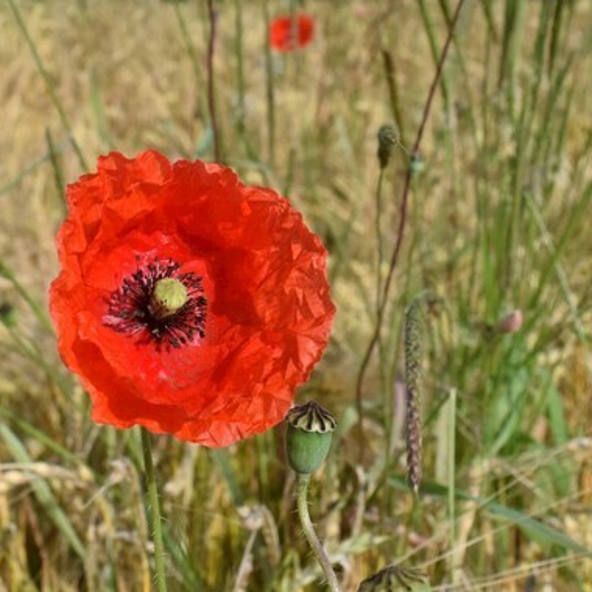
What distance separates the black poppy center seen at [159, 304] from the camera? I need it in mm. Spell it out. three hundred sixty-four millimetres
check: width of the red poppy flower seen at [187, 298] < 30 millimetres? no
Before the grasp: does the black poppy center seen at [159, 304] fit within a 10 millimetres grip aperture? no
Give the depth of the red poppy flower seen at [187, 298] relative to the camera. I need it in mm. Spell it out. three hundred seventy millimetres
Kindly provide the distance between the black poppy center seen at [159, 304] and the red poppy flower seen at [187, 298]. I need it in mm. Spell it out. nine millimetres
